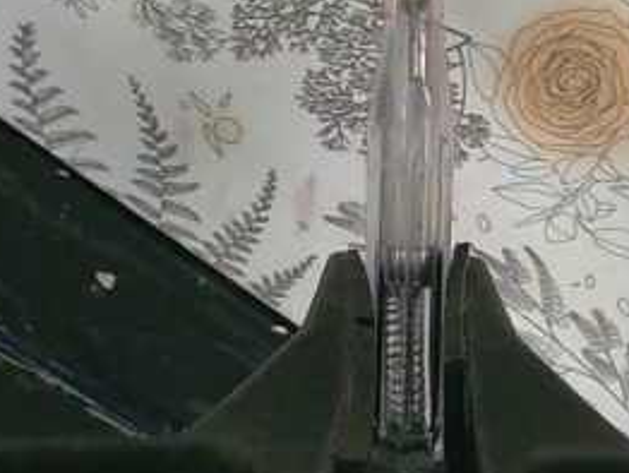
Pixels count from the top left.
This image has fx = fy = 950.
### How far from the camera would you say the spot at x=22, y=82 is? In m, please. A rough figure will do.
0.25 m

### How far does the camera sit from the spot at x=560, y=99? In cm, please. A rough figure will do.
23 cm

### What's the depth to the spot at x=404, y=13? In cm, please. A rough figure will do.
13 cm

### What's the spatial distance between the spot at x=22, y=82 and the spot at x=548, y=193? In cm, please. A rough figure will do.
14 cm

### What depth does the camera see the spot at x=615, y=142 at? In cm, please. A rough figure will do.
23 cm

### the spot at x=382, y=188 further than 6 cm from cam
Yep

